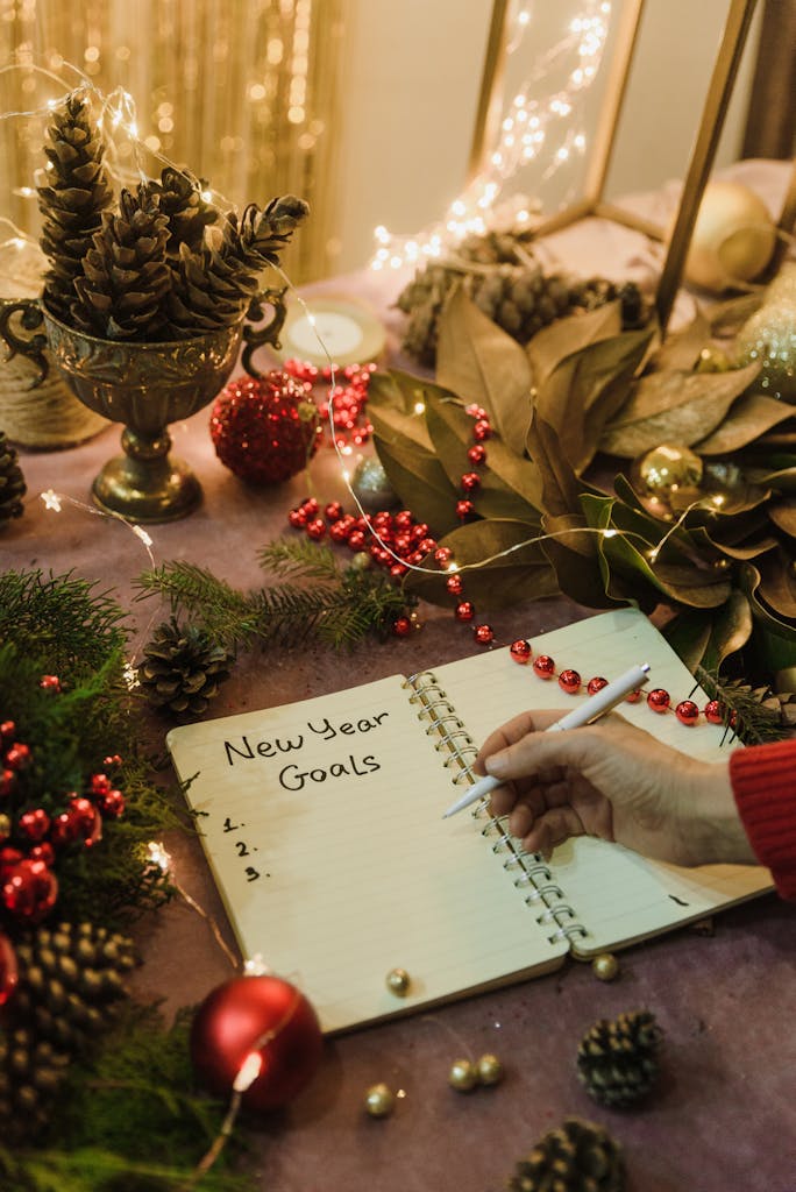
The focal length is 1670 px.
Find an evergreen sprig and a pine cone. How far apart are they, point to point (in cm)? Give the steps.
Evergreen sprig: at (283, 604), depth ≈ 100.0 cm
Pine cone: at (71, 200), depth ≈ 94.5 cm
Gap in the image plane ≈ 25.7 cm
Depth gap = 100.0 - 94.5 = 5.5 cm
Distance = sqrt(gap in the image plane^2 + depth gap^2) = sqrt(25.7^2 + 5.5^2) = 26.3 cm
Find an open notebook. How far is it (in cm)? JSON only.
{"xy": [391, 848], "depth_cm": 87.3}
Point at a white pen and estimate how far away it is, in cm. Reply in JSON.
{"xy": [563, 723], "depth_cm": 87.7}
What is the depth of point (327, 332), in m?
1.24
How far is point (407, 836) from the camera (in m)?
0.88
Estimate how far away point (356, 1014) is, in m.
0.81
